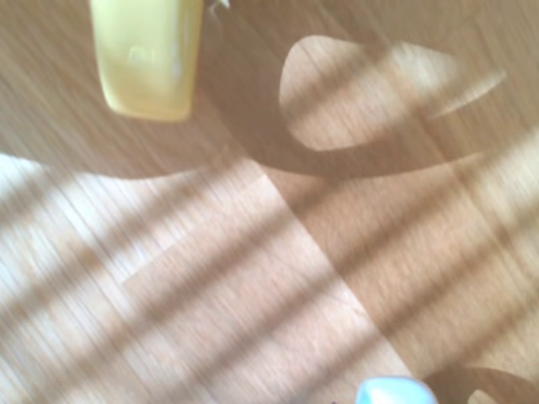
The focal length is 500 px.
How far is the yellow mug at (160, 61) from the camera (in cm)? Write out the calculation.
Actual span ≈ 1.8 cm
Edges: (97, 61), (196, 61)
Span in the image = 196 - 97 = 99 px
Distance = focal length * actual span / span in the image = 500 * 1.8 / 99 = 9.1 cm
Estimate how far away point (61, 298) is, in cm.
14.1
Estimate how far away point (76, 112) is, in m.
0.138
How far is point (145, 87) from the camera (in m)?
0.101
